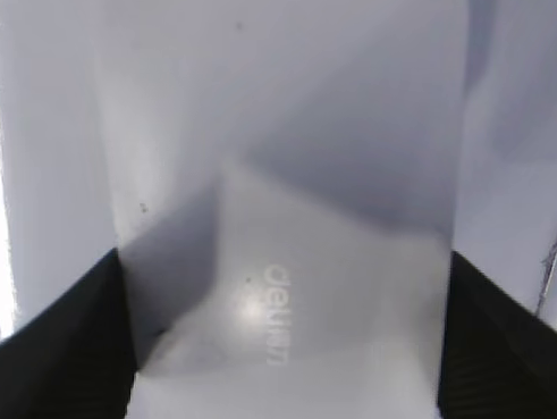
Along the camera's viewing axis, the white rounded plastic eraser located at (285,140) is 3.6 inches out.
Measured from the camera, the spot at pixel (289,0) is 3.3 inches away.
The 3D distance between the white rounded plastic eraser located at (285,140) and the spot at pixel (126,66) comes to 1.1 inches.
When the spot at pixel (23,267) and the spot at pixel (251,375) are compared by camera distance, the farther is the spot at pixel (23,267).
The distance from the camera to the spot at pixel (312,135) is 3.6 inches.
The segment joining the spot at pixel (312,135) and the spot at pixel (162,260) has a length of 1.4 inches.
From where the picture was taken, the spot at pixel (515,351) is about 3.1 inches away.
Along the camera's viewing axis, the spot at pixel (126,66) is 3.5 inches out.
